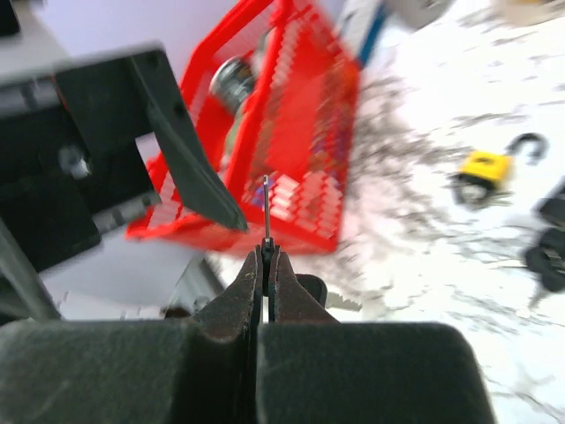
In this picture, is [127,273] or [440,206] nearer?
[440,206]

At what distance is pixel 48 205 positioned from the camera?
18.9 centimetres

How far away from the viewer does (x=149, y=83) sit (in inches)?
7.71

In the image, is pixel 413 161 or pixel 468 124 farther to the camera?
pixel 413 161

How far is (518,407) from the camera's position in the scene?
31.9 centimetres

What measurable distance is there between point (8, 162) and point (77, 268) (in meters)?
0.696

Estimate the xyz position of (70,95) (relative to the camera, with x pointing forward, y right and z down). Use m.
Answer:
(0.186, -0.116, -0.064)

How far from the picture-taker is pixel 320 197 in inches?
21.13

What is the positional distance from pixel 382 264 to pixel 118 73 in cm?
40.0

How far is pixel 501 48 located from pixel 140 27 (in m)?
0.633

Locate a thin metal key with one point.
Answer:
(266,208)

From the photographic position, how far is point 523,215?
37.8 centimetres

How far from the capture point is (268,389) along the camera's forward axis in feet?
0.100

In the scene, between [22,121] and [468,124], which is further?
[468,124]

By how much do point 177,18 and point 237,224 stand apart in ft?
2.241

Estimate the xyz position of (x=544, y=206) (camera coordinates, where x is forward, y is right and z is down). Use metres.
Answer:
(0.346, 0.262, -0.008)

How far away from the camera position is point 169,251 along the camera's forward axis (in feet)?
2.883

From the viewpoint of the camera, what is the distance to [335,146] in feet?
1.917
